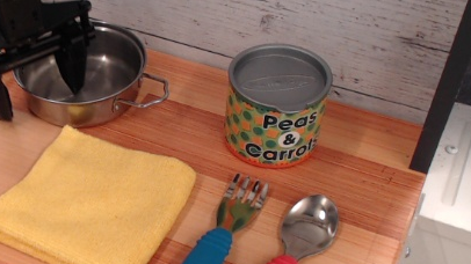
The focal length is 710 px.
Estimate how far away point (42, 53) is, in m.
0.494
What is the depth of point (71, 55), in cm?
49.5
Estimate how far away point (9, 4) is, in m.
0.445
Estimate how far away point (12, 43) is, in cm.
46.7
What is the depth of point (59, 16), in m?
0.482
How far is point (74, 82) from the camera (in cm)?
51.6
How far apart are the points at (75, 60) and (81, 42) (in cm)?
1.5
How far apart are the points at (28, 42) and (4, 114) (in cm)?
6.0
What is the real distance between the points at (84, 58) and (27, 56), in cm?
4.1
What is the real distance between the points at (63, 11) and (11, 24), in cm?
4.5
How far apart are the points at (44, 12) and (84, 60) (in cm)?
4.4
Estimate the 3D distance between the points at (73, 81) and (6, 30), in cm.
7.3
